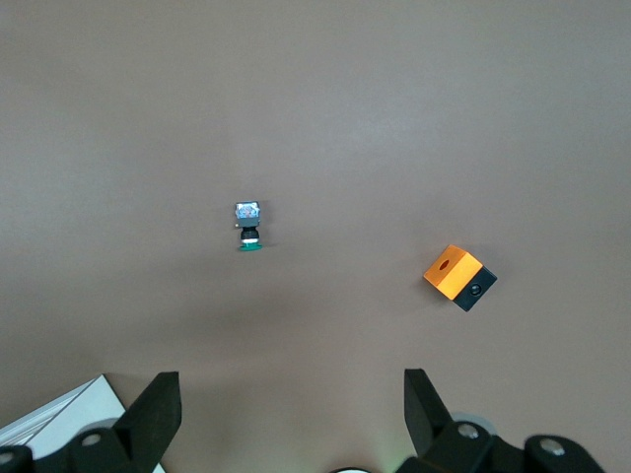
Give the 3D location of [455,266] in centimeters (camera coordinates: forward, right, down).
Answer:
(57.6, 20.9, 4.3)

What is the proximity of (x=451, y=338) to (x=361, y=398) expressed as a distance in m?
0.193

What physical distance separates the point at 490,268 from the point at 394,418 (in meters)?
0.321

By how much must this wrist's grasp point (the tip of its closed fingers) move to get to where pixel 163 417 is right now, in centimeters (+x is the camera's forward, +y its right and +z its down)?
(-3.0, -4.4, 0.3)

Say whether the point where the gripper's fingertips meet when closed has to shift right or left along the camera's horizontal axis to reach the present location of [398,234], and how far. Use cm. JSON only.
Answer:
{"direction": "right", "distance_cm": 14.6}

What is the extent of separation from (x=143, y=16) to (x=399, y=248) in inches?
21.55

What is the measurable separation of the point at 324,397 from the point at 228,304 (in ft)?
0.796

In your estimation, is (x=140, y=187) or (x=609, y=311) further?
(x=609, y=311)

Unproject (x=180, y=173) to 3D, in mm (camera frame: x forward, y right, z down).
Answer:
(621, -223, -105)

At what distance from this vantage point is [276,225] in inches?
25.02

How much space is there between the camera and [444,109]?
23.98 inches

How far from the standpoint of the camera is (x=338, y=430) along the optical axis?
69.5 centimetres

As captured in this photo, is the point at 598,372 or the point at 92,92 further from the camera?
the point at 598,372

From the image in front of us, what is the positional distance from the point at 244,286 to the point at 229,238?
85 millimetres

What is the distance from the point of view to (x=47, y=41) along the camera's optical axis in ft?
1.927

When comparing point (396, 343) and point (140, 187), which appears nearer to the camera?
point (140, 187)

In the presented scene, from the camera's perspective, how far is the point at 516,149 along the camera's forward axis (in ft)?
2.032

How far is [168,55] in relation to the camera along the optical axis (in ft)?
1.944

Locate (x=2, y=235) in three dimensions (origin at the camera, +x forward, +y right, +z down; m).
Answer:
(0.632, -0.528, -0.005)

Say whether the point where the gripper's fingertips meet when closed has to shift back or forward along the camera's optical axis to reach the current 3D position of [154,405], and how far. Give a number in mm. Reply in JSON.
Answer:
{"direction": "back", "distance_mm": 37}

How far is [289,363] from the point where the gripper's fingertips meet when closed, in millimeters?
536

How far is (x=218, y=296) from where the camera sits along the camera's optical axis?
0.652 metres

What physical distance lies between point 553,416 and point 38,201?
3.210 feet

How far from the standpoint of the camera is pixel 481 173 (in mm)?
625

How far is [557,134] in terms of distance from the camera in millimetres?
616
